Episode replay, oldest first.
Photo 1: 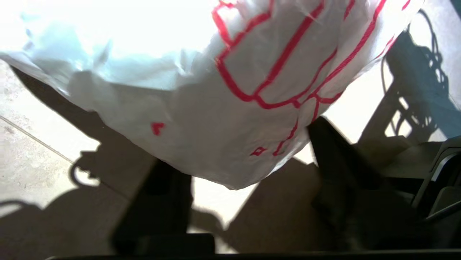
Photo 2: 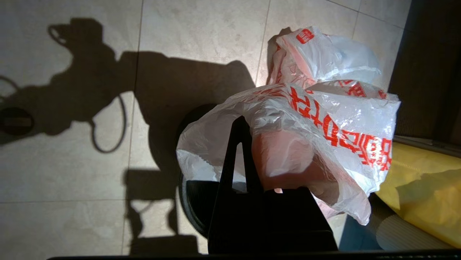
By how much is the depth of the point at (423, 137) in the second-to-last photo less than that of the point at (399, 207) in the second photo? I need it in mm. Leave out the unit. 211
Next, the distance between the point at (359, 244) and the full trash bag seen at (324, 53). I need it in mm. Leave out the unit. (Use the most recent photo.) 774
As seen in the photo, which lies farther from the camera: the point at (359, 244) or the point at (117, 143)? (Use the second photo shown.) point at (359, 244)
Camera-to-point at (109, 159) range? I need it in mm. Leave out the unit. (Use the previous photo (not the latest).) 309
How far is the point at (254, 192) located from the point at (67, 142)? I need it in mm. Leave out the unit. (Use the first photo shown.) 277
